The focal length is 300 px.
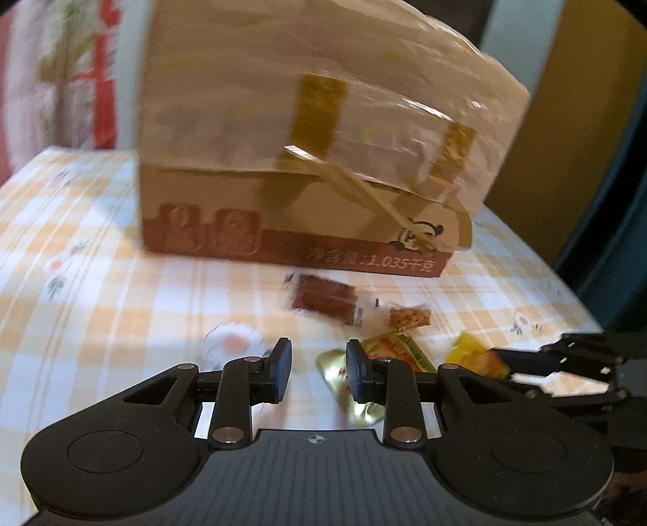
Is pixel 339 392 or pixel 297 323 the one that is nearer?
pixel 339 392

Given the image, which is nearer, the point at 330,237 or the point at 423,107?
the point at 423,107

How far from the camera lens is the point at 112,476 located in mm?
40

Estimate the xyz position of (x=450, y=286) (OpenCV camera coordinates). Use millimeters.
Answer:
(143, 14, 297)

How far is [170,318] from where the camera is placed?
186 mm

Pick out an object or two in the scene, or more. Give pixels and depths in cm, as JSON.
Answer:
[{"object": "gold packet", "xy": [364, 413], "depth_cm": 17.0}, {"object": "small cracker-like snack", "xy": [409, 318], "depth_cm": 22.8}, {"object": "cardboard box", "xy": [307, 133], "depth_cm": 17.6}]

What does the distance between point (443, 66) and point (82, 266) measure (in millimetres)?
304

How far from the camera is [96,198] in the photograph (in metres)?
0.26

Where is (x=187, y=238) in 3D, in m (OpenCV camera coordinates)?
(-0.098, -0.026, 0.217)

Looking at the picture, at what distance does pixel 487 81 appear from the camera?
158 mm

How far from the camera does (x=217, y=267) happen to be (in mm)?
234

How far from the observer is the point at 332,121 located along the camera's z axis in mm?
173

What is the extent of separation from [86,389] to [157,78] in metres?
0.19

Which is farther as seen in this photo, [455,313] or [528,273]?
[528,273]

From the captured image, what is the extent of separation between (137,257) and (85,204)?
11.9cm

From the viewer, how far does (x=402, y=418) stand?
6.6 cm

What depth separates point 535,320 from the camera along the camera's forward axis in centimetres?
28.8

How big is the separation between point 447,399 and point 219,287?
18.2 cm
